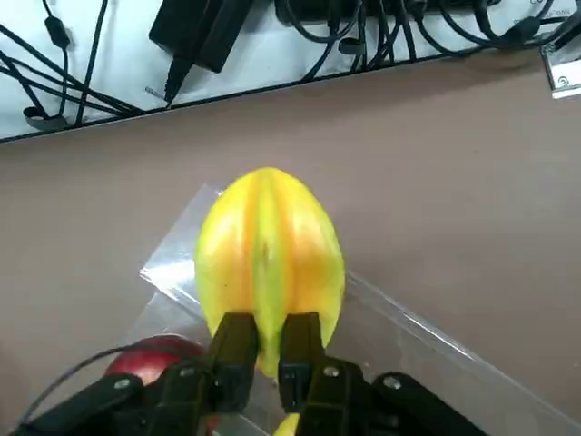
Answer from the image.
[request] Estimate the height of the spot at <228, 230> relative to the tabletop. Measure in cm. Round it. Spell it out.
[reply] Twenty-two centimetres
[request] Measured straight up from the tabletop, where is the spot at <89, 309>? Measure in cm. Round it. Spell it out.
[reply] Zero centimetres
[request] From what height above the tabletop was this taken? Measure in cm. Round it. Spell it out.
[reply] Thirty-seven centimetres
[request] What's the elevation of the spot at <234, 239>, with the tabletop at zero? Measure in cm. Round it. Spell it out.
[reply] Twenty-two centimetres
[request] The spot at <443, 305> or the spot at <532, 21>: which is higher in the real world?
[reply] The spot at <532, 21>
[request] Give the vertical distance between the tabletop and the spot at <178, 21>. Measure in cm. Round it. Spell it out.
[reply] Four centimetres
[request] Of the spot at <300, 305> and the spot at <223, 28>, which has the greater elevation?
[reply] The spot at <300, 305>
